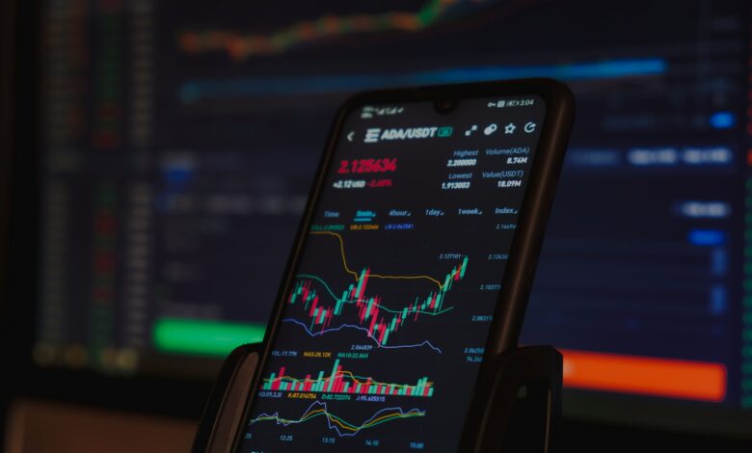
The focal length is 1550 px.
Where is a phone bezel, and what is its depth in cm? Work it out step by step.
Location: (525, 221)
Endpoints: (233, 440), (572, 108)
Apparent size = sqrt((572 - 233)**2 + (440 - 108)**2) = 474 px
True size ~ 14.8 cm
Distance from the camera = focal length * true size / apparent size = 1550 * 14.8 / 474 = 48.4 cm
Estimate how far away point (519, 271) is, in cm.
47.1
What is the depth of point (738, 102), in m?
0.655
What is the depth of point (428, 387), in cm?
47.6
